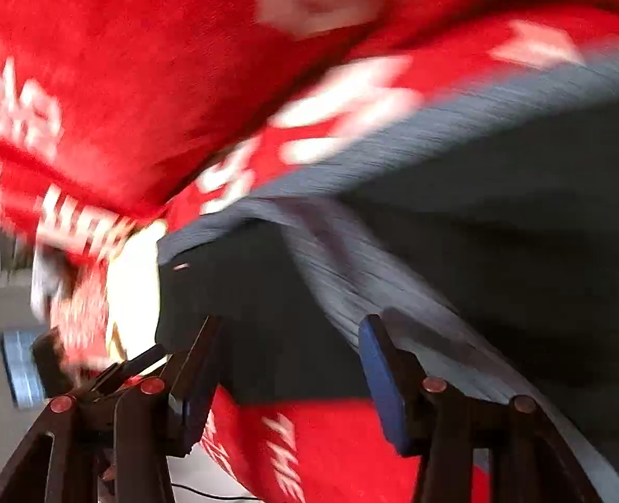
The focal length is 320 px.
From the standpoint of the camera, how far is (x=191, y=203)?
444 mm

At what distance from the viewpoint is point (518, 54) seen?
0.126 metres

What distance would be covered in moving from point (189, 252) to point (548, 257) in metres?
0.364

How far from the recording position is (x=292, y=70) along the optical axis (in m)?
0.221

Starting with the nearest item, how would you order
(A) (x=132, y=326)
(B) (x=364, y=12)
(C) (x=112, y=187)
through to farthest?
(B) (x=364, y=12)
(C) (x=112, y=187)
(A) (x=132, y=326)

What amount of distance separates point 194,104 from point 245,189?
11.2 centimetres

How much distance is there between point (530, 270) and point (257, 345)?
8.67 inches

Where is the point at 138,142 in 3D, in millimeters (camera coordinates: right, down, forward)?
(-183, -117, 297)

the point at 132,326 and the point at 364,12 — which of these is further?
the point at 132,326

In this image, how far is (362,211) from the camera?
0.657ft

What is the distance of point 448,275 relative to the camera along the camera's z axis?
0.515 ft

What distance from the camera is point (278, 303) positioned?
0.837ft

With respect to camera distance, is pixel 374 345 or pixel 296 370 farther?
pixel 296 370

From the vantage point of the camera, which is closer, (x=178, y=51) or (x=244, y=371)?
(x=178, y=51)

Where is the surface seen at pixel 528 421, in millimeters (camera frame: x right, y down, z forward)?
(58, 44, 61)

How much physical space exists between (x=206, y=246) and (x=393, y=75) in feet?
0.842

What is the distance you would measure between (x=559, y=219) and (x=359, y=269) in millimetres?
117

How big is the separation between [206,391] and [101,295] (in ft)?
3.481

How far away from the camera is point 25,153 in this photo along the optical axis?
360mm

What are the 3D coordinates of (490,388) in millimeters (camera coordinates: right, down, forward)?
(88, 66, 128)

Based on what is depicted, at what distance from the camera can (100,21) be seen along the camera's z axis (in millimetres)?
149

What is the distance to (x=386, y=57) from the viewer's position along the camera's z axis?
0.194 m

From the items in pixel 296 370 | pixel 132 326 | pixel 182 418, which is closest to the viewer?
pixel 182 418
